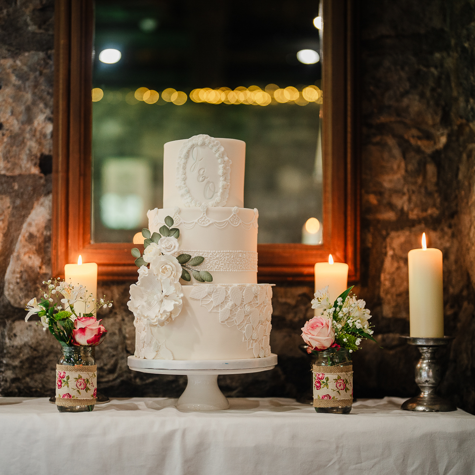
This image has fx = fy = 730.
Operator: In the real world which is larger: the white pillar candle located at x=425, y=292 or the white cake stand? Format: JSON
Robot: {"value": "white cake stand"}
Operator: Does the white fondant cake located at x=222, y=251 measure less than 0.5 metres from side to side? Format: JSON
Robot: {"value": true}
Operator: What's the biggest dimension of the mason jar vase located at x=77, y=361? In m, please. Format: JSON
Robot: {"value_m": 0.11}
